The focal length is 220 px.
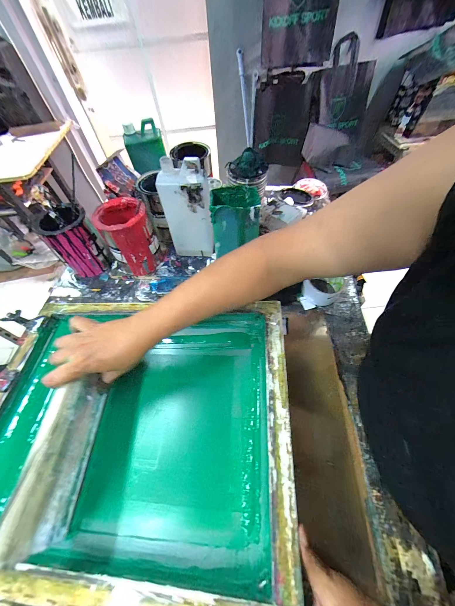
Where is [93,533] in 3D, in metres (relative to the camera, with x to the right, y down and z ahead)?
(-0.181, 0.312, 0.305)

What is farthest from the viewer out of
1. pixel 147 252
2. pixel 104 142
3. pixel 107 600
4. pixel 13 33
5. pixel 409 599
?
pixel 104 142

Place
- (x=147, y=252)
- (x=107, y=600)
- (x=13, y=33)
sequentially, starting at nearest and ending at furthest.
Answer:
(x=107, y=600)
(x=147, y=252)
(x=13, y=33)

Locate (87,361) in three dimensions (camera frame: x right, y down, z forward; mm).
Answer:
(-186, 78, 298)

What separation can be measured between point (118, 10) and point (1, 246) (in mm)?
1468

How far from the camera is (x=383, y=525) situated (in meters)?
0.32

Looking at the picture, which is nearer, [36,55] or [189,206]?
[189,206]

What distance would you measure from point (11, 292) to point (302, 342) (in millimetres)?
2198

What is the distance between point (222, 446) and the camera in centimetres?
34.2

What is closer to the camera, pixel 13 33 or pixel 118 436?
pixel 118 436

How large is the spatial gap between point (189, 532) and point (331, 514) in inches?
15.41

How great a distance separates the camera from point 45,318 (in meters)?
0.47

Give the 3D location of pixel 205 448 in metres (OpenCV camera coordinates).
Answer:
(-0.034, 0.221, 0.342)

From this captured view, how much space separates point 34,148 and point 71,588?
194.8 cm

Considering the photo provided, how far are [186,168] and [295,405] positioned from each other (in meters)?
0.61

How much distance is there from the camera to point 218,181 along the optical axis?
1.954 feet

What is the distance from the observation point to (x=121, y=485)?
1.086ft

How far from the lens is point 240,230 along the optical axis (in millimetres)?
441

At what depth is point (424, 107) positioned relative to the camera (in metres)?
1.42

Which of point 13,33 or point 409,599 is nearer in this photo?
point 409,599

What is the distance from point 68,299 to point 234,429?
495mm

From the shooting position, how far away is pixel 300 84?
4.270 feet

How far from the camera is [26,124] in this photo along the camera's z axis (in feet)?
4.14
